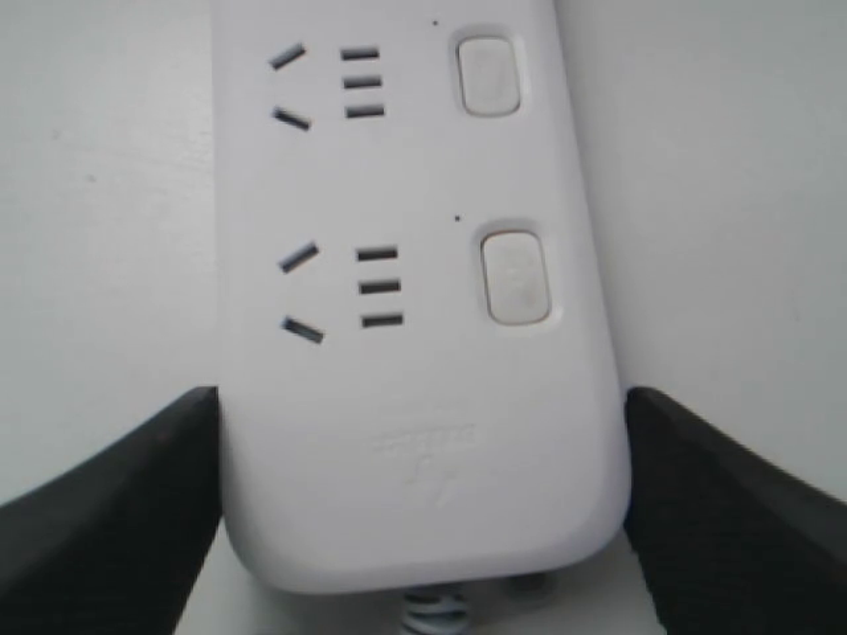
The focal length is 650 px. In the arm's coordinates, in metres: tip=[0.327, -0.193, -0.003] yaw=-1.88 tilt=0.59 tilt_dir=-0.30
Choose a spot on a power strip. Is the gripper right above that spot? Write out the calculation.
Power strip: at (417, 332)
Going straight down, the gripper lands at: (430, 461)
Error right in the image ~ -0.002 m
Error up in the image ~ 0.022 m
Image right, in the arm's axes = (cos(yaw), sin(yaw)) = (cos(-1.88), sin(-1.88)) = (-0.304, -0.953)
Image up, in the arm's axes = (-sin(yaw), cos(yaw)) = (0.953, -0.304)
Move = error right * image right + error up * image up = -0.002 * (-0.304, -0.953) + 0.022 * (0.953, -0.304) = (0.022, -0.005) m
New position = tip + move = (0.327, -0.193) + (0.022, -0.005) = (0.349, -0.198) m
Length of the move = sqrt(0.022**2 + (-0.005)**2) = 0.023 m
Lined up (within 0.02 m)? 0.023 >= 0.02, so no
